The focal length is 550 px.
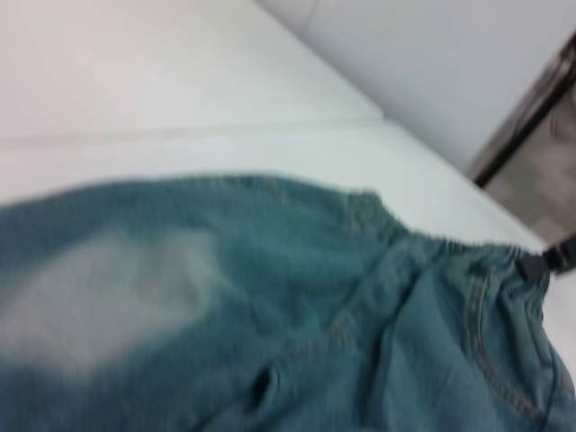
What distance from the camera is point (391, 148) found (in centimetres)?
79.4

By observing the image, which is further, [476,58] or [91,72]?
[476,58]

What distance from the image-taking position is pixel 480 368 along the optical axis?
424 mm

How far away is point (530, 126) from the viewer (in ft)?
5.316

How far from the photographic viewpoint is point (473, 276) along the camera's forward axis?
1.606ft

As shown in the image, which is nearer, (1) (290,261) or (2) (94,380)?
(2) (94,380)

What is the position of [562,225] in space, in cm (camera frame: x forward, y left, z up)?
(317.0, -160.2, -3.5)

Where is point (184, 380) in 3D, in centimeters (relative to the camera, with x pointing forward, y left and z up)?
(31.5, 5.6, -9.2)

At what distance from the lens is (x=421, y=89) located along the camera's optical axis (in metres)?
0.909

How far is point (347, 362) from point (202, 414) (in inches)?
5.31

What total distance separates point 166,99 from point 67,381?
1.212 feet

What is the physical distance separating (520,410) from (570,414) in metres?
0.043

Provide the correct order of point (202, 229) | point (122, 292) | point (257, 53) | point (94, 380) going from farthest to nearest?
point (257, 53), point (202, 229), point (122, 292), point (94, 380)

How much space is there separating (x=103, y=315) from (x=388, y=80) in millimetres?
738

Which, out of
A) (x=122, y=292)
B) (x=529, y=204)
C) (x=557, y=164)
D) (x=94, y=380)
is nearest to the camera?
(x=94, y=380)

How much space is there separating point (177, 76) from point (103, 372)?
426 millimetres

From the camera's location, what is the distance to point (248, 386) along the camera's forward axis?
317 millimetres

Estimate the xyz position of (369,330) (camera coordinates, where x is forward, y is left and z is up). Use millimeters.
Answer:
(429, -68, -87)

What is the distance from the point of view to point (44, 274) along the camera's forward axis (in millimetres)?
324

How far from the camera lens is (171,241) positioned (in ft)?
1.278

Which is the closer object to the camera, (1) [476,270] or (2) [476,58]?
(1) [476,270]

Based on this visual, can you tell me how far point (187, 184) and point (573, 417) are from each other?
348mm

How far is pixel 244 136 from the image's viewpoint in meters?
0.604
